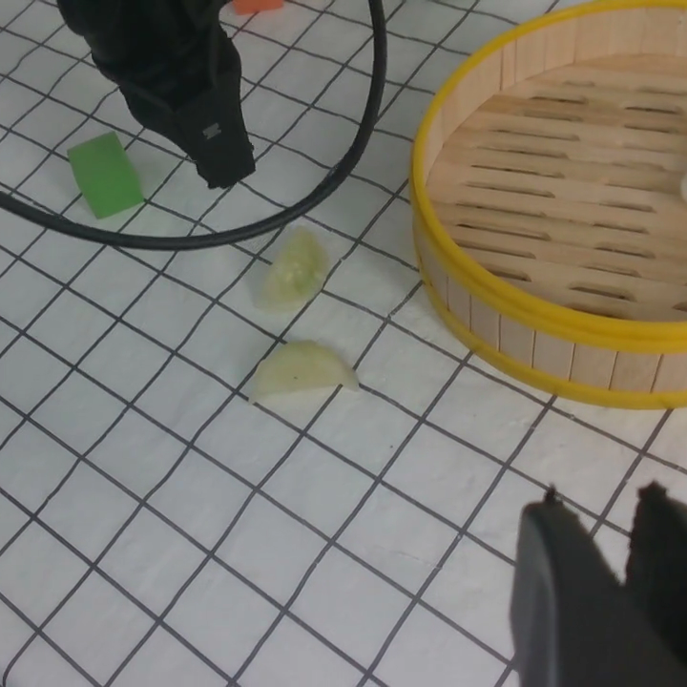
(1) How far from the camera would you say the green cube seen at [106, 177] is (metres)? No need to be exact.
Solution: 0.56 m
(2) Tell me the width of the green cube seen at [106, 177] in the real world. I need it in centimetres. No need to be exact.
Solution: 4 cm
